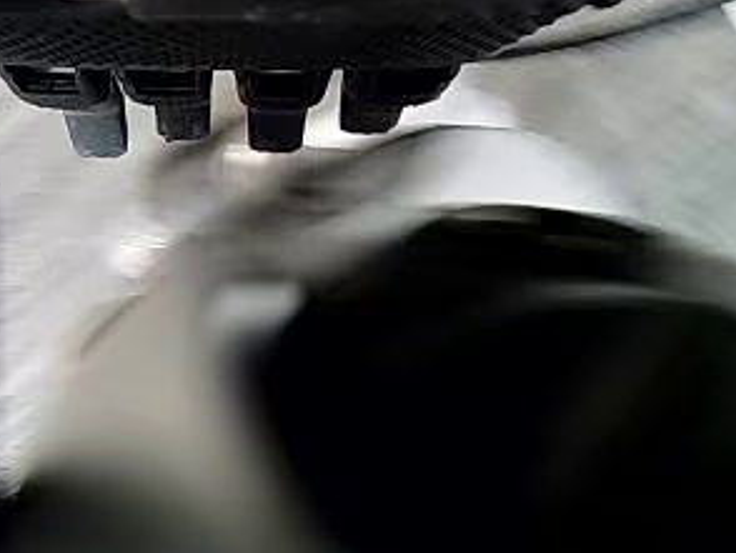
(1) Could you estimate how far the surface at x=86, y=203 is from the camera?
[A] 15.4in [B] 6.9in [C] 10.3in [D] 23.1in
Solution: [D]
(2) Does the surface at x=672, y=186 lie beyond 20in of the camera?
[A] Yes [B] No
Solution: [A]
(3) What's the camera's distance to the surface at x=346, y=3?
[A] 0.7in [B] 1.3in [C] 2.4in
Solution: [C]
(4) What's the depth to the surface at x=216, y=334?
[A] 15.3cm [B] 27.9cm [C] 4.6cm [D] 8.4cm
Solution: [D]
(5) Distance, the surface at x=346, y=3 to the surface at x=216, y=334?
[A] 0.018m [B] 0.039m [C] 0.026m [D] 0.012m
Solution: [B]
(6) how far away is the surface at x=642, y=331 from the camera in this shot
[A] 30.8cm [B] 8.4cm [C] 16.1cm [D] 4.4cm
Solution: [B]
